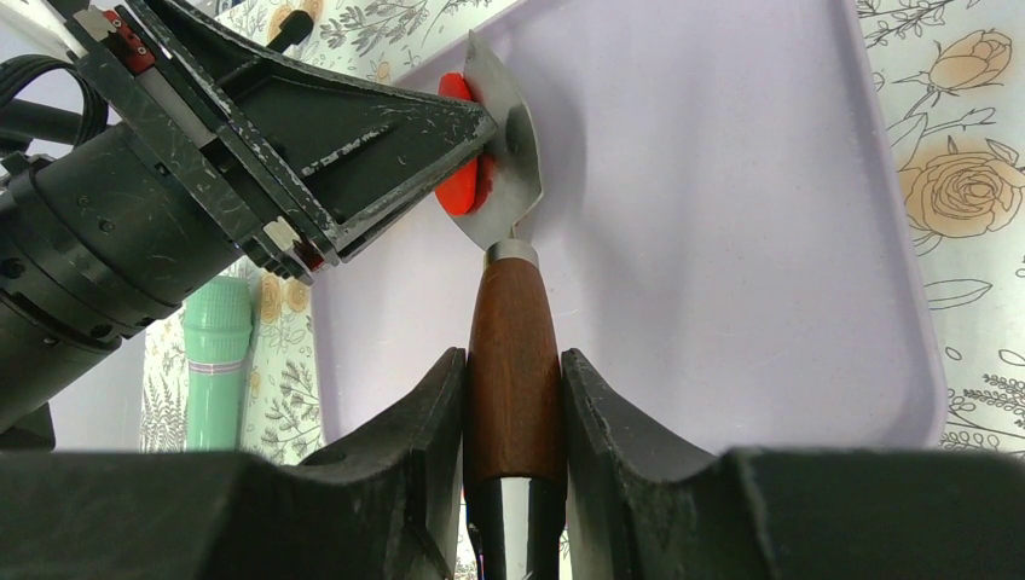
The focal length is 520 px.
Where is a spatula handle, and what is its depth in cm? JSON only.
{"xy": [514, 438], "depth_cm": 10.9}
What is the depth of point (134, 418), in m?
0.577
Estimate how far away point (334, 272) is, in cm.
33.7
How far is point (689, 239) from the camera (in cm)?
20.1
